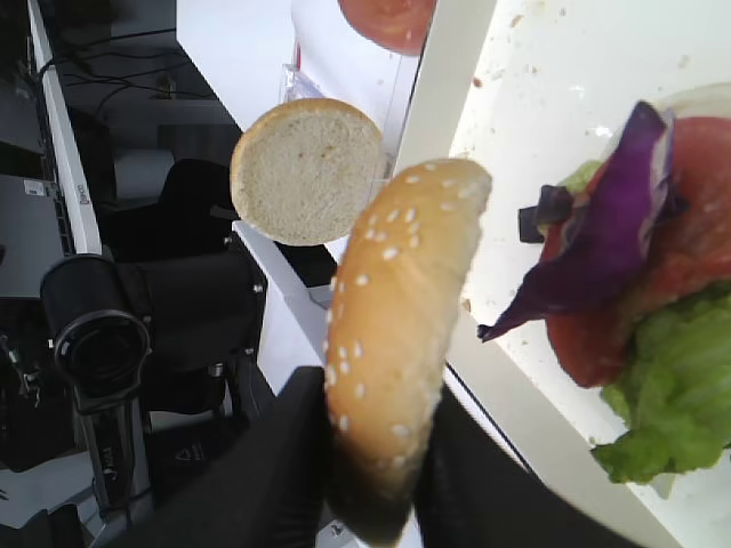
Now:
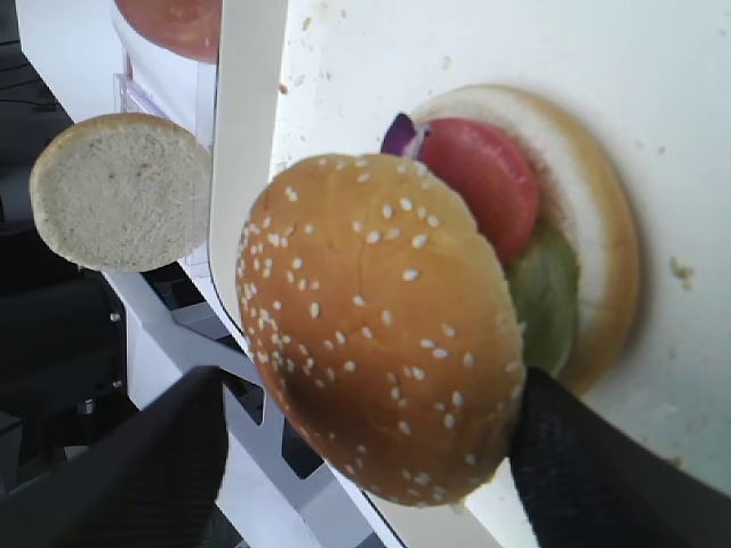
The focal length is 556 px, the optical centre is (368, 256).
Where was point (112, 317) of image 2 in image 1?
[255, 288]
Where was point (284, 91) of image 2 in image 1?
[478, 85]
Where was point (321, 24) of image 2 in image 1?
[533, 22]
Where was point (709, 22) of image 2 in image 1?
out of view
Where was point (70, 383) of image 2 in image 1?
[211, 344]
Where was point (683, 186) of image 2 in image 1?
out of view
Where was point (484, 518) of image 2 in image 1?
[659, 513]
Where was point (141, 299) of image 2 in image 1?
[283, 275]
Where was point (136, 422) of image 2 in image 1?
on the gripper
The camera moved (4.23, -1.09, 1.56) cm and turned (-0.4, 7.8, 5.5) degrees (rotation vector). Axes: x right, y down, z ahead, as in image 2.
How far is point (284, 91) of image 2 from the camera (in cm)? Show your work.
Same point in image 1: (478, 85)
Lens distortion: small
With the camera's turn undone = (478, 85) rotated by (0.4, -7.8, -5.5) degrees = (384, 77)
Shift in x = 384 − 284 = 100 px
Pixels from centre = 384 − 368 = 16 px
Depth = (focal length × move right − pixels from centre × move ahead) / shift = (556 × 4.23 − 16 × 1.56) / 100 = (2351.88 − 24.96) / 100 = 2326.92 / 100 = 23.3 cm
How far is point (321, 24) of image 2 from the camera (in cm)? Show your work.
Same point in image 1: (533, 22)
Lens distortion: small
With the camera's turn undone = (533, 22) rotated by (0.4, -7.8, -5.5) degrees = (431, 13)
Shift in x = 431 − 321 = 110 px
Pixels from centre = 431 − 368 = 63 px
Depth = (focal length × move right − pixels from centre × move ahead) / shift = (556 × 4.23 − 63 × 1.56) / 110 = (2351.88 − 98.28) / 110 = 2253.6 / 110 = 20.5 cm
